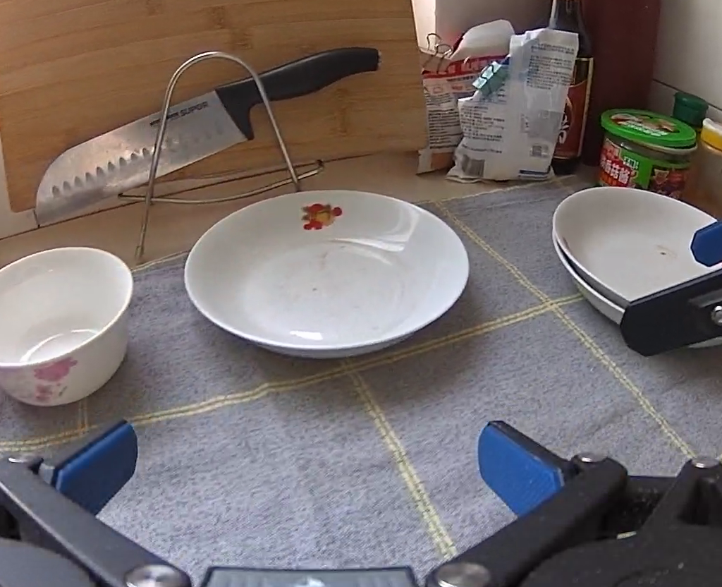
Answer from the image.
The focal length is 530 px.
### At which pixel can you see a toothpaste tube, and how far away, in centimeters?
This photo doesn't show any toothpaste tube.

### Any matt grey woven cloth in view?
Yep

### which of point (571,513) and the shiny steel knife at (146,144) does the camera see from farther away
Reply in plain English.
For point (571,513) versus the shiny steel knife at (146,144), the deeper object is the shiny steel knife at (146,144).

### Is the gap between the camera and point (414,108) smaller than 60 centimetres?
Yep

